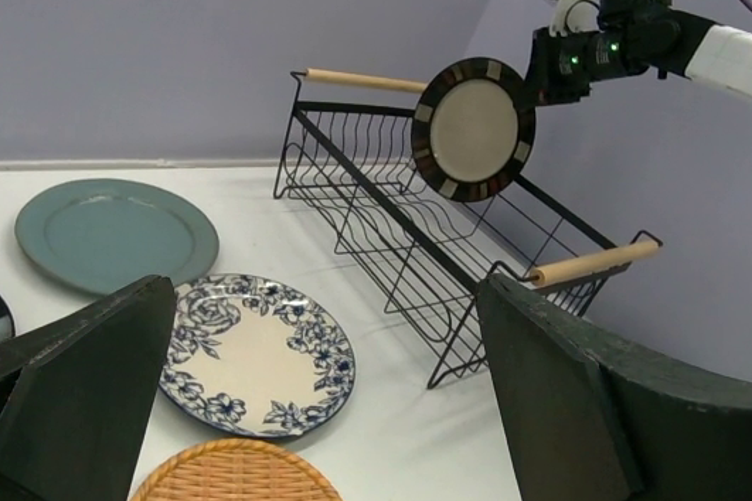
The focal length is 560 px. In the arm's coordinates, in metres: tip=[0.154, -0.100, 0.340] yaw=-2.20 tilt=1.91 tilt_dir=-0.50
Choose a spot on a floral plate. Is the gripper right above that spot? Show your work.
Floral plate: at (259, 365)
Going straight down, the gripper lands: below the picture
Offset right in the picture ≈ 0.023 m
Offset up in the picture ≈ 0.286 m
Picture right, in the arm's axes = (cos(yaw), sin(yaw)) = (cos(-2.20), sin(-2.20)) = (-0.589, -0.808)
Picture up, in the arm's axes = (-sin(yaw), cos(yaw)) = (0.808, -0.589)
Move = offset right × picture right + offset up × picture up = 0.023 × (-0.589, -0.808) + 0.286 × (0.808, -0.589) = (0.218, -0.187) m
Target = tip + move = (0.154, -0.100) + (0.218, -0.187) = (0.372, -0.287) m
Distance to move = √(0.218² + (-0.187)²) = 0.287 m
Lined up (within 0.02 m)? 0.287 ≥ 0.02, so no
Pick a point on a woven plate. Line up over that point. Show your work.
Woven plate: at (237, 496)
Going straight down, the gripper lands: below the picture
Offset right in the picture ≈ 0.024 m
Offset up in the picture ≈ 0.142 m
Picture right, in the arm's axes = (cos(yaw), sin(yaw)) = (cos(-2.20), sin(-2.20)) = (-0.589, -0.808)
Picture up, in the arm's axes = (-sin(yaw), cos(yaw)) = (0.808, -0.589)
Move = offset right × picture right + offset up × picture up = 0.024 × (-0.589, -0.808) + 0.142 × (0.808, -0.589) = (0.101, -0.103) m
Target = tip + move = (0.154, -0.100) + (0.101, -0.103) = (0.255, -0.203) m
Distance to move = √(0.101² + (-0.103)²) = 0.144 m
Already lined up (within 0.02 m)? 0.144 ≥ 0.02, so no
